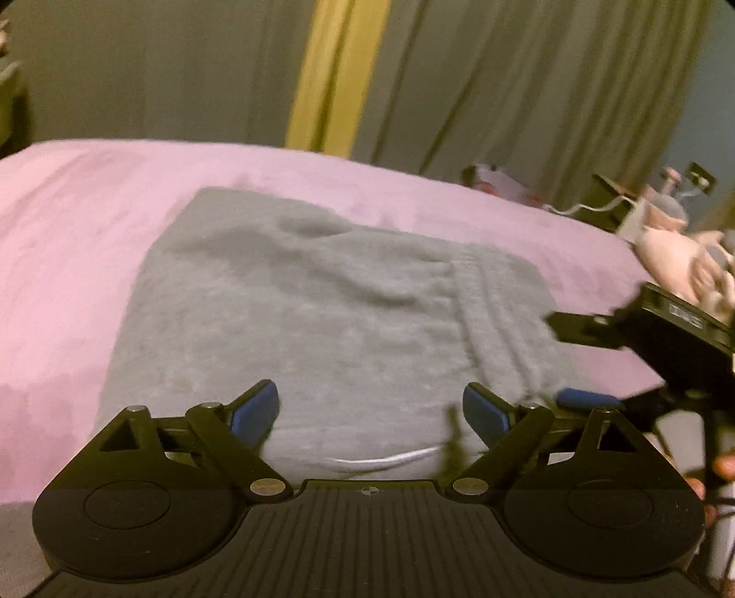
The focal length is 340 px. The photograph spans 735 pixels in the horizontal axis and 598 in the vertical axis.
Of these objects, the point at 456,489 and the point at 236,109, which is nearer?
the point at 456,489

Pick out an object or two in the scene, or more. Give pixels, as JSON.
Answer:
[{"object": "pants", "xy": [322, 313]}, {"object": "bed", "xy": [69, 221]}]

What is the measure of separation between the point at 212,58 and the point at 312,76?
0.35 m

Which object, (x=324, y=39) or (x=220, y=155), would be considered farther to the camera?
(x=324, y=39)

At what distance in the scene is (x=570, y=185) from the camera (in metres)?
1.27

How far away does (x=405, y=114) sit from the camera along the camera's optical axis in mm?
1068

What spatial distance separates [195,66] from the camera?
0.81 metres

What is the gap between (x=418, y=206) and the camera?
0.44m

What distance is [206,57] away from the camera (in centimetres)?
79.9

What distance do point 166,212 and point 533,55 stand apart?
1303 millimetres

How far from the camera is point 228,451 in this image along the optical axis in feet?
0.24

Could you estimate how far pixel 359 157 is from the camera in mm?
1134

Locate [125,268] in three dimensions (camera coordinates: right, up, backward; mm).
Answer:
(-217, 38, -245)

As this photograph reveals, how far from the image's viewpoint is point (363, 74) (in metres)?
0.94

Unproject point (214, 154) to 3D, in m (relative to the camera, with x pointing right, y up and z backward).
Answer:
(-0.219, 0.219, -0.408)

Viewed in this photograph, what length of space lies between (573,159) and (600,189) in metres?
0.17

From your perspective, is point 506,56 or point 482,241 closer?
point 482,241

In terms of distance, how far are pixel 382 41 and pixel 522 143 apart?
68.0 centimetres
